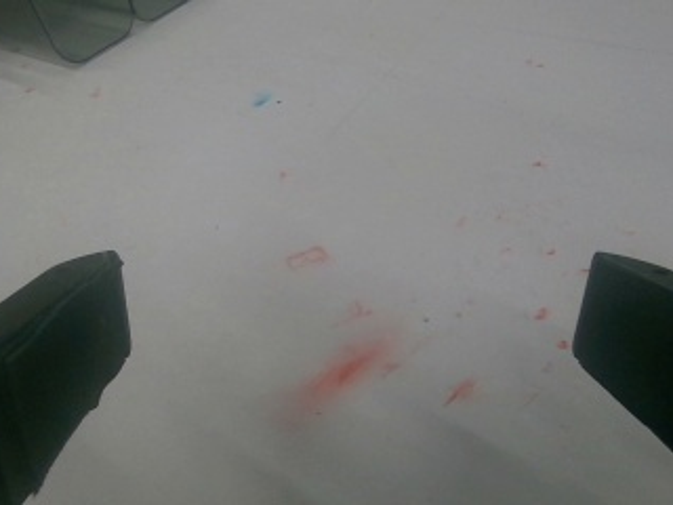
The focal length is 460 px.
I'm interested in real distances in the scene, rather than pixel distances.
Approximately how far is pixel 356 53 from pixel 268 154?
0.312 feet

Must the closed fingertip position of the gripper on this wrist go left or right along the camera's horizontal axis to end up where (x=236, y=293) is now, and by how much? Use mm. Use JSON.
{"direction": "left", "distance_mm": 36}

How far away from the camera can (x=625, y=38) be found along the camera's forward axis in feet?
0.803

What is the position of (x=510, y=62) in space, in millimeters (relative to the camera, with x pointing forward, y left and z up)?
(235, -88, 97)

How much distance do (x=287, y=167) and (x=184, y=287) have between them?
68mm

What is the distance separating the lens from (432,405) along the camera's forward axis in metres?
0.122

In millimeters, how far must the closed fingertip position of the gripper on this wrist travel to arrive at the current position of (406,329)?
35

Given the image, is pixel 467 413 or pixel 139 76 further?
pixel 139 76

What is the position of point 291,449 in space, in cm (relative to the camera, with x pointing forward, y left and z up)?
(11.6, 1.2, -5.0)

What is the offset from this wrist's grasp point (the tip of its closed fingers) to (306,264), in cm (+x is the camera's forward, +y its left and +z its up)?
(4.3, 1.3, 0.3)

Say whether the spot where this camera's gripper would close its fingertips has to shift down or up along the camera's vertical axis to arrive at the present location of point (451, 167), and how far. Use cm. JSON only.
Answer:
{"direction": "up", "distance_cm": 4.0}

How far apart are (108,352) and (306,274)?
0.082m

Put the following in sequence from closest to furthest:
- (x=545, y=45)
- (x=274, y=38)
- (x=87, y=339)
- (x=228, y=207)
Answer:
(x=87, y=339) → (x=228, y=207) → (x=545, y=45) → (x=274, y=38)

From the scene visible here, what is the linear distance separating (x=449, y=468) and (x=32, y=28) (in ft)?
0.982

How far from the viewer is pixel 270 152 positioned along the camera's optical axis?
197mm

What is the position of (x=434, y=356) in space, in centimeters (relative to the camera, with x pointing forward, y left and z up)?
(13.1, -2.7, -3.0)

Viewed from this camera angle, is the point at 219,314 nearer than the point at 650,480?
No

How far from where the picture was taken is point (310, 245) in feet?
0.528

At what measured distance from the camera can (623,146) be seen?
0.188 meters

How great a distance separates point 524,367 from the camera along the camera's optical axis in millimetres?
128

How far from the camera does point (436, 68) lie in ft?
0.772

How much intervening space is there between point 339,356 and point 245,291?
0.128ft

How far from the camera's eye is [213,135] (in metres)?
0.207

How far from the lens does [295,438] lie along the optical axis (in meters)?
0.118

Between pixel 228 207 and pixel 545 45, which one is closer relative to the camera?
pixel 228 207

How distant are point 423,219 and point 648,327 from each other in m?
0.094

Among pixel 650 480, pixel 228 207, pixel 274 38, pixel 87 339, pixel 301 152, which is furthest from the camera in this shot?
pixel 274 38
